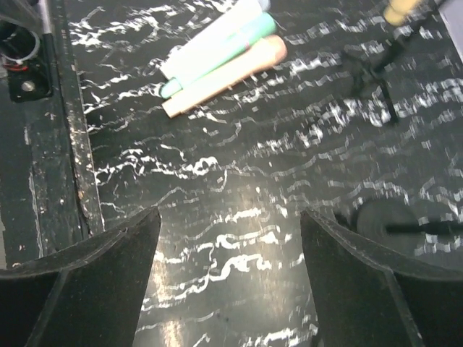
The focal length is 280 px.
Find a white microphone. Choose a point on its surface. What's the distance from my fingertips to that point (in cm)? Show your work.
Where the fingertips would meet: pixel (229, 214), depth: about 14.9 cm
White microphone: pixel (244, 11), depth: about 49.4 cm
Ahead = object depth - fingertip depth = 49.4 - 14.9 = 34.5 cm
Right of the fingertips: about 2.4 cm
Down from the fingertips: about -31.0 cm
Straight-line distance = sqrt(ahead^2 + right^2 + down^2) = sqrt(34.5^2 + 2.4^2 + (-31.0)^2) = 46.4 cm
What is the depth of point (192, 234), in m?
0.454
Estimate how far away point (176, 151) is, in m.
0.480
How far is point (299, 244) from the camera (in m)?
0.456
